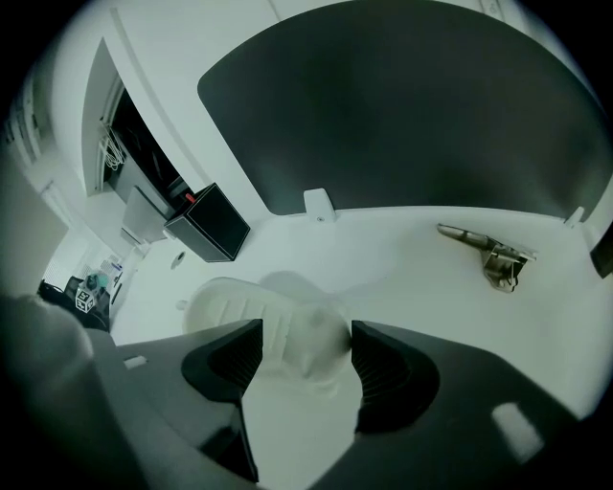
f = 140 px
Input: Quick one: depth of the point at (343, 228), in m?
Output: about 0.202 metres
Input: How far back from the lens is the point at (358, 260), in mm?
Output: about 165 millimetres
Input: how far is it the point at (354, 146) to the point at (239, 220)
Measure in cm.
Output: about 22.7 centimetres
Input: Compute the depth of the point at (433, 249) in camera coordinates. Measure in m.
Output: about 0.138 metres
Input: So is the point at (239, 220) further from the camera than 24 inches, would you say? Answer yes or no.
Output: no
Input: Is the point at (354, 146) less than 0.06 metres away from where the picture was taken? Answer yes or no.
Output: no
